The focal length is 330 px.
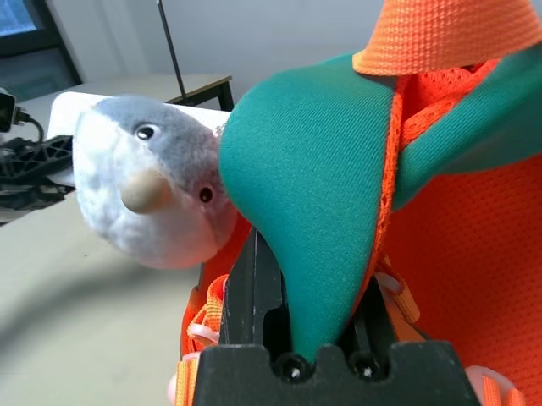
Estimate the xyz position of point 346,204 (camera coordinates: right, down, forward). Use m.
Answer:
(0.017, 0.000, 0.071)

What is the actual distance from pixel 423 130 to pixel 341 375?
0.174ft

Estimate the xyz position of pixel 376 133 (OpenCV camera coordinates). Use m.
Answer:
(0.024, -0.015, 0.071)

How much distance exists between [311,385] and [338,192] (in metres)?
0.038

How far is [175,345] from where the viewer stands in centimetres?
33.7

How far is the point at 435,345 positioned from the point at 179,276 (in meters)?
0.398

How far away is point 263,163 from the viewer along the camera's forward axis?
0.079 metres

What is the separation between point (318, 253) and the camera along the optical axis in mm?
73

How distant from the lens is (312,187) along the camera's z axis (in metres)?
0.075

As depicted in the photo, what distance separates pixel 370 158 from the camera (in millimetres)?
71

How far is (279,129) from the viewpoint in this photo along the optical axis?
0.259 feet

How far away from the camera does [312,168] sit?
0.075 m

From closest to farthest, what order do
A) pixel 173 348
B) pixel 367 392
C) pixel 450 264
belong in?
1. pixel 367 392
2. pixel 450 264
3. pixel 173 348

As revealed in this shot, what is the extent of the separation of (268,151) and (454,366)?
5.8 cm

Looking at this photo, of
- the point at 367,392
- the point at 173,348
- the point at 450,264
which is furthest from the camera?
the point at 173,348

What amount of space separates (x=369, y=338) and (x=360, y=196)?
0.032m

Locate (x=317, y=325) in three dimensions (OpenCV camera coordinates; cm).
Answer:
(1.1, 2.7, 7.4)

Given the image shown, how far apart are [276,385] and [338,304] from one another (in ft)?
0.070

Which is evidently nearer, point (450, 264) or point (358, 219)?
point (358, 219)

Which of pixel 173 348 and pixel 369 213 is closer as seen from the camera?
pixel 369 213

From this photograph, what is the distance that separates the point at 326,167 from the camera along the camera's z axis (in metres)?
0.074

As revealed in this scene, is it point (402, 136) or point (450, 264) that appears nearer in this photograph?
point (402, 136)

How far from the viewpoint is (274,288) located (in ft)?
0.273
